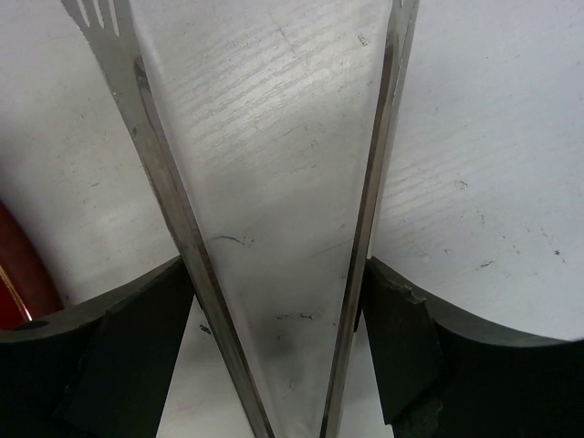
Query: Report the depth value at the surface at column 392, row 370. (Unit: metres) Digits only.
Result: 0.106
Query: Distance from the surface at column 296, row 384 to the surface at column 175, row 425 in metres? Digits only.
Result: 0.066
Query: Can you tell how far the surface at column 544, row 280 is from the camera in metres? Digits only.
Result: 0.151
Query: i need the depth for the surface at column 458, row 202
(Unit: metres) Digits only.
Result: 0.143
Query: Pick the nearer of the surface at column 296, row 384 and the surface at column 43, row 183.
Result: surface at column 43, row 183
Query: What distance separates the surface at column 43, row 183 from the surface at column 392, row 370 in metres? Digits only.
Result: 0.151
